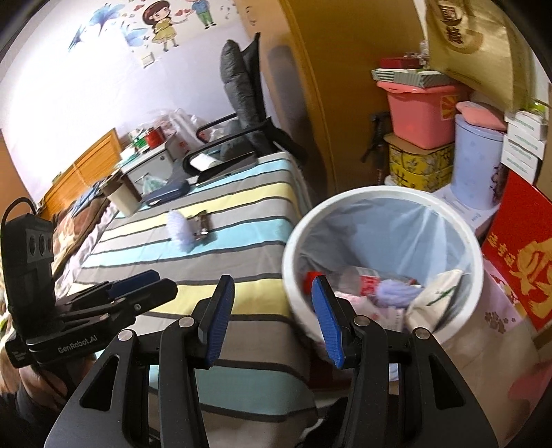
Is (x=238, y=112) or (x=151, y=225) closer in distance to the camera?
(x=151, y=225)

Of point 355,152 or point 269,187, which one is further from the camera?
point 355,152

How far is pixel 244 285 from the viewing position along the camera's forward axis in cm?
24.0

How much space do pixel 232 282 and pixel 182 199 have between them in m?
0.422

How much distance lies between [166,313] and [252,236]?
0.160 m

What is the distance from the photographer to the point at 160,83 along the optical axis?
98.4 cm

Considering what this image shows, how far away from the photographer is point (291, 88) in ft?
2.230

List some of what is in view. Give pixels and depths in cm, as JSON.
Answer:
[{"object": "bin", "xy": [380, 196], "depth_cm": 28.5}]

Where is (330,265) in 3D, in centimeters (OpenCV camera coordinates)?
(9.5, 5.9, 32.0)

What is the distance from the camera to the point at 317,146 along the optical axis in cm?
70.7

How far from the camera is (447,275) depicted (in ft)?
0.603

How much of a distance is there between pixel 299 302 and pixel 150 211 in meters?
0.475

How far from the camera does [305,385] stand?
163 mm

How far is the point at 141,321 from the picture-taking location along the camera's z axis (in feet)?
0.780

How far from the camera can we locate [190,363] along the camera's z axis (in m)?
0.060

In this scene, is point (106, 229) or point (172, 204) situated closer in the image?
point (172, 204)

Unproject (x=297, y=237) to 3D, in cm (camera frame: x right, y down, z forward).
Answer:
(3.4, 1.1, 26.3)

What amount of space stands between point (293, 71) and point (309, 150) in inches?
12.93
